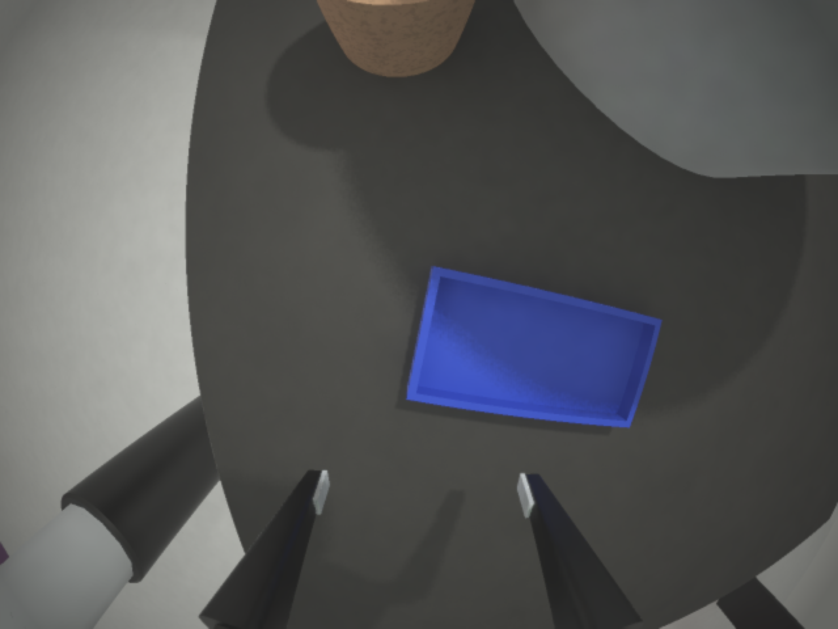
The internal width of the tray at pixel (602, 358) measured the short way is 4.9 centimeters.
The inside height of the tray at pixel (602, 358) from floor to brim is 1.0 centimeters.
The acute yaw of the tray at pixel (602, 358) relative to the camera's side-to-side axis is 11°.
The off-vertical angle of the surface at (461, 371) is 90°.
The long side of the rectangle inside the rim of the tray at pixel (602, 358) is 10.5 centimeters.
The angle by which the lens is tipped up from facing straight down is 9°.
